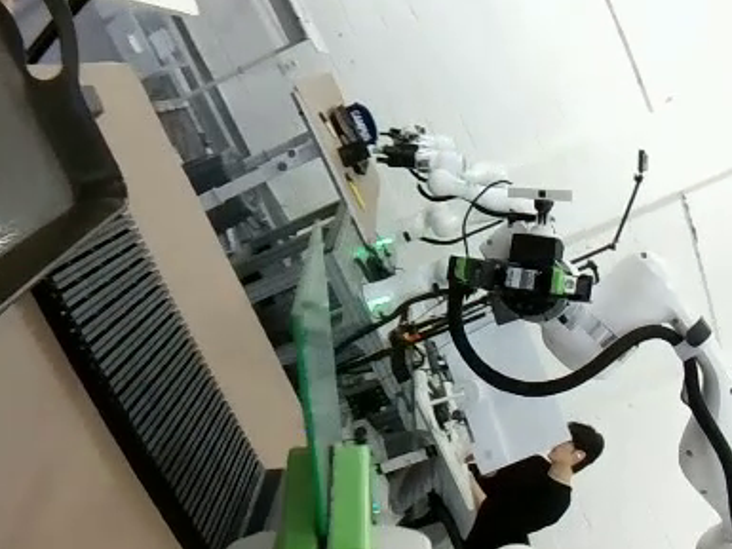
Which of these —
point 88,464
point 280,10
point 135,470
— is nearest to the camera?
point 88,464

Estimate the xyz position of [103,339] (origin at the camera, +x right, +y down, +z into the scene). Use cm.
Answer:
(-21.3, 5.2, 53.1)

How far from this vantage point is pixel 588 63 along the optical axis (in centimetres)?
397.9

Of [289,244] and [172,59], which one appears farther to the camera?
[172,59]

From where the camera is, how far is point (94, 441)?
495 mm

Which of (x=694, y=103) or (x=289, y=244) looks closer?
(x=289, y=244)

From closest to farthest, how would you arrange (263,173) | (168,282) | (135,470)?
(135,470) < (168,282) < (263,173)

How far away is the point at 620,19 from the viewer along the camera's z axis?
152.33 inches

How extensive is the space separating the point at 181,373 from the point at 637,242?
418.0 centimetres

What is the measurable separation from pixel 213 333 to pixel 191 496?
0.27 metres

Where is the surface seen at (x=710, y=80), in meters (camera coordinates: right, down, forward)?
(2.223, -1.248, 3.941)

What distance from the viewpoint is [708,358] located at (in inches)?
32.05

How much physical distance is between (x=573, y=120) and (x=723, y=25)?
122.4cm

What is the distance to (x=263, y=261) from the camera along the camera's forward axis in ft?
9.15

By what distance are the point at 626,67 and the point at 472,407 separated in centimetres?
247.3

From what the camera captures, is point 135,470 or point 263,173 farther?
point 263,173

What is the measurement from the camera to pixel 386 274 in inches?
107.10

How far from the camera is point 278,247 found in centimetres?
285.5

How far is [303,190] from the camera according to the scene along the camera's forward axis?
3629 mm

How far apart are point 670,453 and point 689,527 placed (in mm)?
620

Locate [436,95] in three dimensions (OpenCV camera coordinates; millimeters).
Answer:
(438, -1090, 4105)

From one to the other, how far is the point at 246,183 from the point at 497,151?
7.544ft

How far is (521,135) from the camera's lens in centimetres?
415.5
